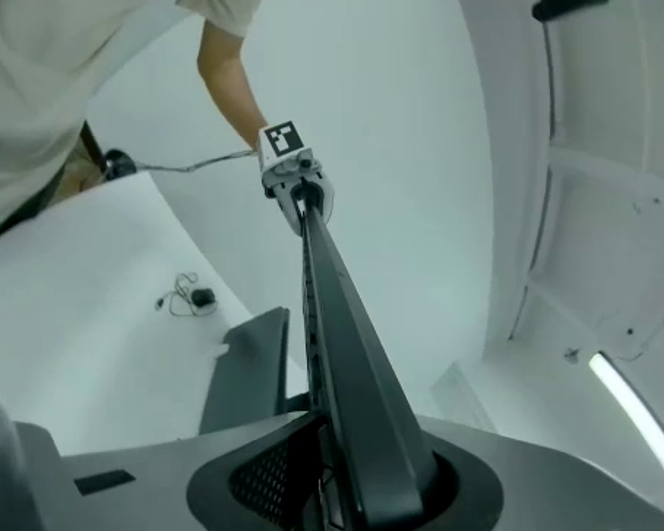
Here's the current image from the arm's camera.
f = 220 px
How far is it from the surface at x=407, y=316 over to the surface at x=271, y=449? -> ~2.11 m
Tell me the distance from the camera to the surface at x=407, y=316. -> ~2.00 m
Find the distance between the surface at x=187, y=145 and the camera. -> ~1.13 m
I'm wondering how far the surface at x=341, y=183 is from the surface at x=443, y=337. -> ~2.02 m
Okay, the surface at x=271, y=449 versus the surface at x=443, y=337: which one's closer to the camera? -> the surface at x=271, y=449
